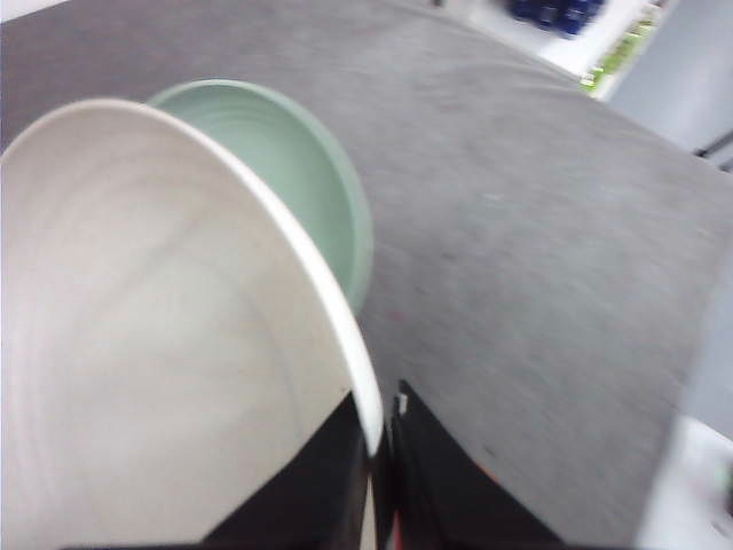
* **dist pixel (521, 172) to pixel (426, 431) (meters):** 0.54
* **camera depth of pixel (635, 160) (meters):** 0.65
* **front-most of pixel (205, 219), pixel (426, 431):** pixel (426, 431)
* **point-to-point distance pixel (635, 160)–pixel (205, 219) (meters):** 0.63
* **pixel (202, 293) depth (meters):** 0.17
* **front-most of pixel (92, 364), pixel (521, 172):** pixel (92, 364)
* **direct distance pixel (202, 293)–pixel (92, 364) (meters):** 0.06
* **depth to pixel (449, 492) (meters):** 0.08
